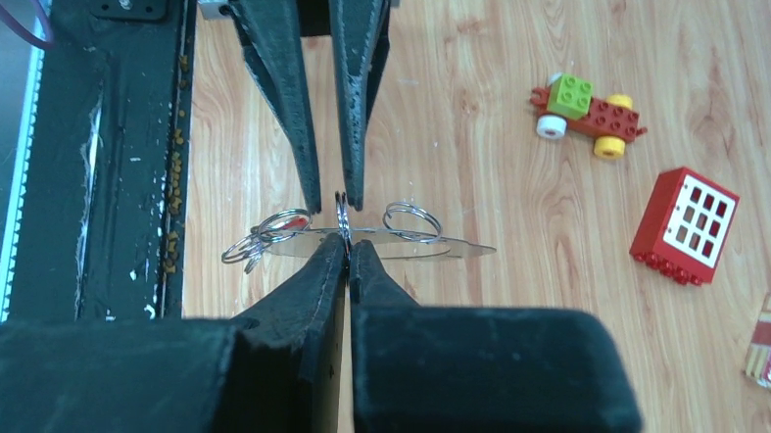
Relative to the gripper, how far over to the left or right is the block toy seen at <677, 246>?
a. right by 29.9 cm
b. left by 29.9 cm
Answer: a
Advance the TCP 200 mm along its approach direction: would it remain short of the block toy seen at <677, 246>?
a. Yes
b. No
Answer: b
